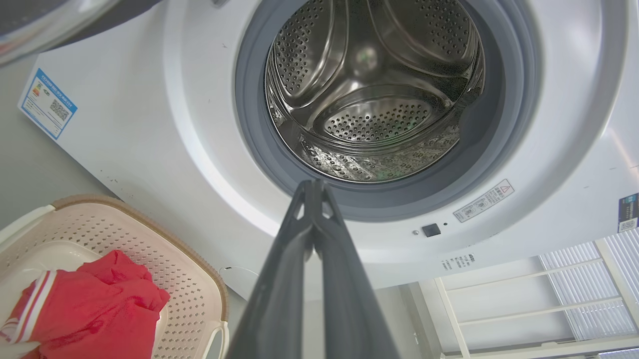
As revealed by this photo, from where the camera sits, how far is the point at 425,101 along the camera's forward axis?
2.111ft

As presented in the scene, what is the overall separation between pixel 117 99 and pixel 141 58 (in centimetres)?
8.0

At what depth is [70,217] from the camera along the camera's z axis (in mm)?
314

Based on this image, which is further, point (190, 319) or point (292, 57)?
point (292, 57)

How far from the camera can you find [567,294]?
152.2cm

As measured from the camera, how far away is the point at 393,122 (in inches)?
27.22

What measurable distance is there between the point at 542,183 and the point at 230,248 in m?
0.485

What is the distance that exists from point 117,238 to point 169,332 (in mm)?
191

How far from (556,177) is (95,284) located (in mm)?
578

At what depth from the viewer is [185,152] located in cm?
34.6

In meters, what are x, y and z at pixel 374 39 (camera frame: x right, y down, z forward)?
(0.132, -0.311, 0.565)

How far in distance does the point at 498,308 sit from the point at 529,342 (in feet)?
0.889

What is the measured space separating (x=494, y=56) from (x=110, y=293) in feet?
1.715

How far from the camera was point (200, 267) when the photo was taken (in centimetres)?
40.1

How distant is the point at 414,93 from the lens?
633 mm

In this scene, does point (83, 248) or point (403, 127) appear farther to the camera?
point (403, 127)

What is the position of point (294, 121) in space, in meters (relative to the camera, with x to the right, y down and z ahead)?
(-0.065, -0.150, 0.710)

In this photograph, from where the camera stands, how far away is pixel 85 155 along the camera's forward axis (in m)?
0.389

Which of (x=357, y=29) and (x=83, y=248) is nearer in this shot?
(x=83, y=248)

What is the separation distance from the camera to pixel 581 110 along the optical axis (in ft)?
0.797

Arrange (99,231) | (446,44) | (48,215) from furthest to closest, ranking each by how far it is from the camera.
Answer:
(446,44)
(99,231)
(48,215)

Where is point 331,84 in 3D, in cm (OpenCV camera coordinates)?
(3.6, -23.5, 64.6)

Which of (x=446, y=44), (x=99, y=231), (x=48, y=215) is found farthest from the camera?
(x=446, y=44)
